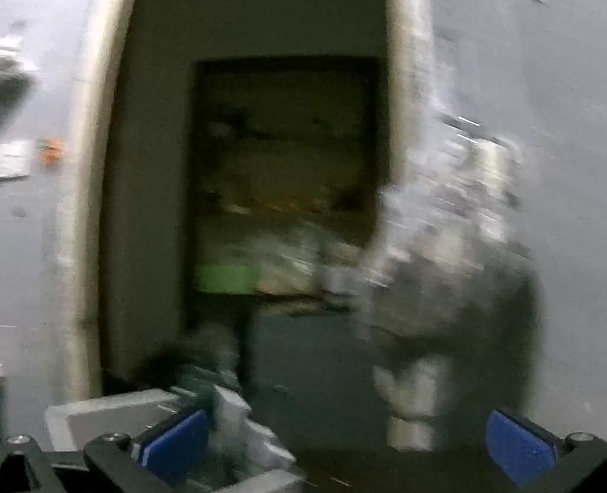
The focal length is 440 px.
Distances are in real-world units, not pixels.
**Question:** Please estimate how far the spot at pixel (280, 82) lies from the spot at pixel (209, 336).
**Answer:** ~130.3 centimeters

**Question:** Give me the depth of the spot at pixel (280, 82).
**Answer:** ~216.6 centimeters

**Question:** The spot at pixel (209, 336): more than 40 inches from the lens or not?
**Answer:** yes

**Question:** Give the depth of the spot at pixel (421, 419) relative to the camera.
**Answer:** ~72.7 centimeters

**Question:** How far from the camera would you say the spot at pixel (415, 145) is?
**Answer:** ~83.1 centimeters

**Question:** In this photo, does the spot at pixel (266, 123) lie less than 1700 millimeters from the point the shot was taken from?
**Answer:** no

